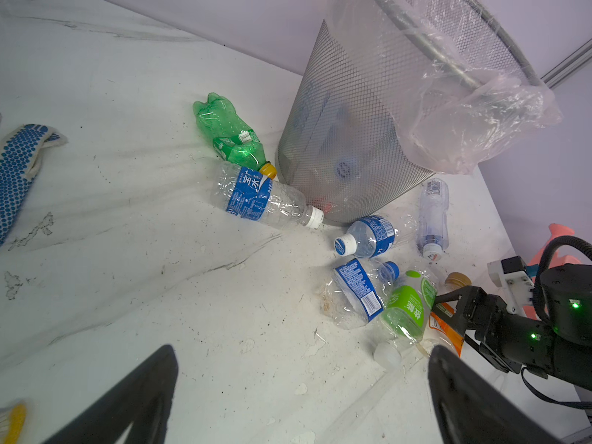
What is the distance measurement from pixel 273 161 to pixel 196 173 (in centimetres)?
13.1

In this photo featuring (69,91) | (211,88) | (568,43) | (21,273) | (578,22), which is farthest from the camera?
(568,43)

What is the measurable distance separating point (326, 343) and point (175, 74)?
1.581 feet

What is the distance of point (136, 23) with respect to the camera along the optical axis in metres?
0.46

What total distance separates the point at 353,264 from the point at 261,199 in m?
0.17

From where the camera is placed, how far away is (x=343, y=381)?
1.105 ft

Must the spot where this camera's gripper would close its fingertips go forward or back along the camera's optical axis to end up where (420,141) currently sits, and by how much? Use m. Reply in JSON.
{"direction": "forward", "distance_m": 0.132}

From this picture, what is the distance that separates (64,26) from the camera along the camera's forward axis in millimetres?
397

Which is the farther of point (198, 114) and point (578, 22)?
point (578, 22)

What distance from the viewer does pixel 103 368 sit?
258mm

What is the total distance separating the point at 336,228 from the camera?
1.438ft

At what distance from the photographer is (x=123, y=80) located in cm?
39.8

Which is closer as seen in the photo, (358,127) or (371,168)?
(358,127)

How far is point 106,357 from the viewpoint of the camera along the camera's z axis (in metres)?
0.26

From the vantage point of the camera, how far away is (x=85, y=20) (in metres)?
0.42

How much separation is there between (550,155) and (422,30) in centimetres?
74.6

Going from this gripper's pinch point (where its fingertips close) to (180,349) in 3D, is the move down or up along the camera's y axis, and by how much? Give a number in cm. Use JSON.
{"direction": "down", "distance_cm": 8.4}

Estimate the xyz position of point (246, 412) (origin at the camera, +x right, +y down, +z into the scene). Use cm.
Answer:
(-5.5, 20.0, 28.5)

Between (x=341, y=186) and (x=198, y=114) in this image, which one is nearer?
(x=341, y=186)

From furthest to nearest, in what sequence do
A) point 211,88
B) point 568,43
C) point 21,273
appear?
point 568,43 → point 211,88 → point 21,273

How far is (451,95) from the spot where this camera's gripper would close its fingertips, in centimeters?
20.6

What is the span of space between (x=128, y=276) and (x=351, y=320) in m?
0.30

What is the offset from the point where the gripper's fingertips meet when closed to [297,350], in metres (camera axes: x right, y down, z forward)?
(-0.001, 0.109, 0.236)

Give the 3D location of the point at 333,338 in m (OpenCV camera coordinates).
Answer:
(0.054, 0.154, 0.355)

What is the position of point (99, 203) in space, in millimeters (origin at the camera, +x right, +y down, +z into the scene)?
(-241, -21, 316)

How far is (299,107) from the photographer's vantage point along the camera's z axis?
33.8 cm

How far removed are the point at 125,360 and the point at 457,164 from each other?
371mm
